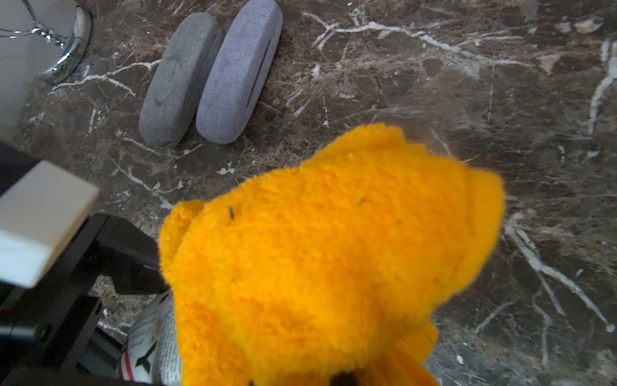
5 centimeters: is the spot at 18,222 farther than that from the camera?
Yes
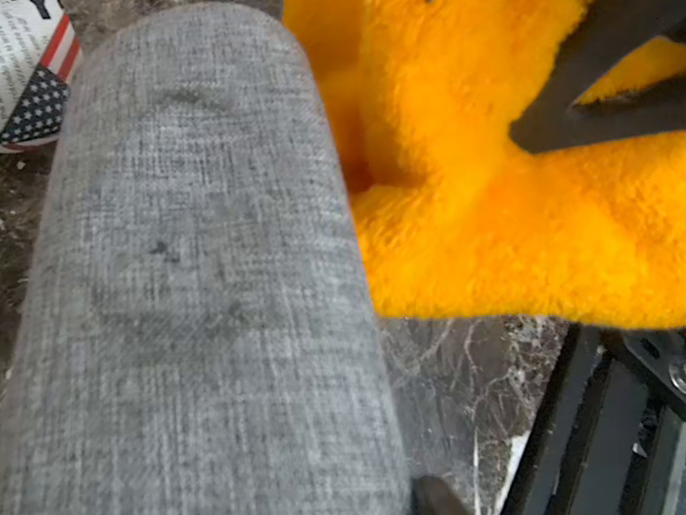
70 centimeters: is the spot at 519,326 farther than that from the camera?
No
